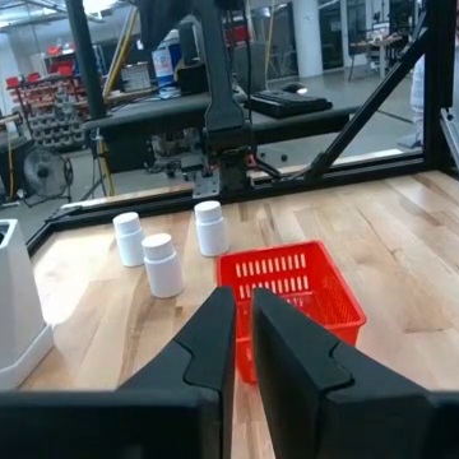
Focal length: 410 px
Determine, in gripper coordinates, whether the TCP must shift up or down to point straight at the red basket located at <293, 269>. Move down.
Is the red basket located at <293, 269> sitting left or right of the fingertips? Pretty sure it's right.
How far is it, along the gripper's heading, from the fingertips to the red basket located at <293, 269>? Around 32.0 centimetres to go.
